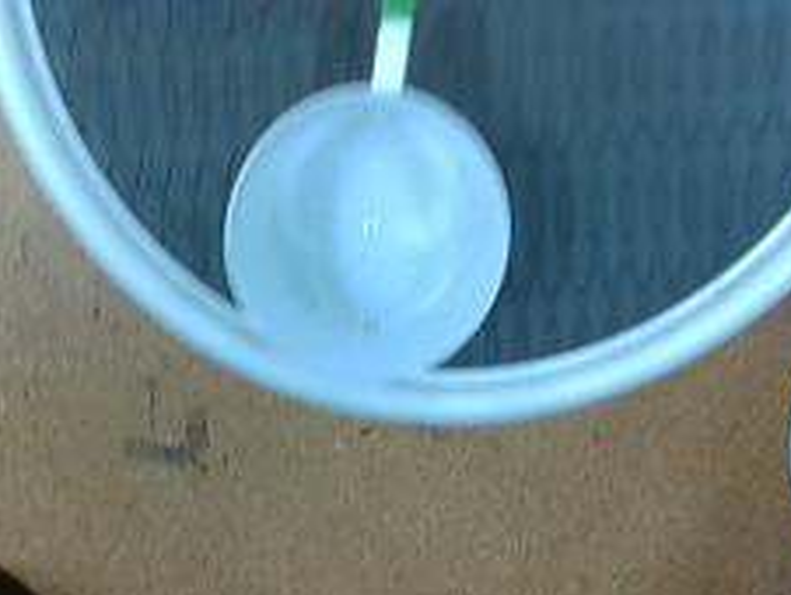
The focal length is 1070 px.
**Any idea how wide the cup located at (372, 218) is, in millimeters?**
73 millimeters

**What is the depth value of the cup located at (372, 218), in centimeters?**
33.8 centimeters

